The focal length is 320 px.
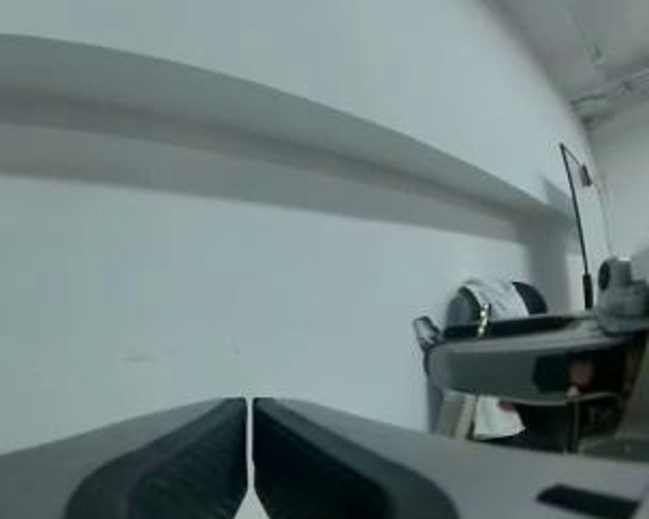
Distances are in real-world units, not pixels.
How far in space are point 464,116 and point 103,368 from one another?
1141 millimetres

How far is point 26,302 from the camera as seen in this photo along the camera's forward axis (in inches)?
13.64

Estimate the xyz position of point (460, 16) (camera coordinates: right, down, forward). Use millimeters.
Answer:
(685, -1092, 1266)

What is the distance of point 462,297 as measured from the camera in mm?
1012

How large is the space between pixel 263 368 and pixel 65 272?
39.2 cm

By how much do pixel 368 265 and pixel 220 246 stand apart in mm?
383

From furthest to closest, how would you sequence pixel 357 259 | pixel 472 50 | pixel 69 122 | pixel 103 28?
1. pixel 472 50
2. pixel 357 259
3. pixel 69 122
4. pixel 103 28

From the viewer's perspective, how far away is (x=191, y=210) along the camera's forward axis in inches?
21.06

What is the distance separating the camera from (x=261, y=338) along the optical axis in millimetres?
599

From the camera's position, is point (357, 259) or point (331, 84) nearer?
point (331, 84)

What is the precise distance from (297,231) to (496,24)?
84.99 inches

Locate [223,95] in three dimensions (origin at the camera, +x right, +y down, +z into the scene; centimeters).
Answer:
(-16.4, -28.3, 48.8)

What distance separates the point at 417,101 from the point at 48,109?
0.824 metres

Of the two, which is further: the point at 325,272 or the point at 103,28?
the point at 325,272

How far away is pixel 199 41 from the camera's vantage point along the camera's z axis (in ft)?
1.347

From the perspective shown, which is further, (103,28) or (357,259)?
(357,259)

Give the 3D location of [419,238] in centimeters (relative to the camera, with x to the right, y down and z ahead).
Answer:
(28.1, -6.1, 96.6)

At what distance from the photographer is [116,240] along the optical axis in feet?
1.461

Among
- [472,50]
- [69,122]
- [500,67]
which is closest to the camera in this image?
[69,122]

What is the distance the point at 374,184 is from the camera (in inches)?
34.13

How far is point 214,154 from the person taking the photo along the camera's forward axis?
1.888 ft

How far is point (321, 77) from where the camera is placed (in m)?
0.567

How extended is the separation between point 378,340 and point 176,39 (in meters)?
0.760
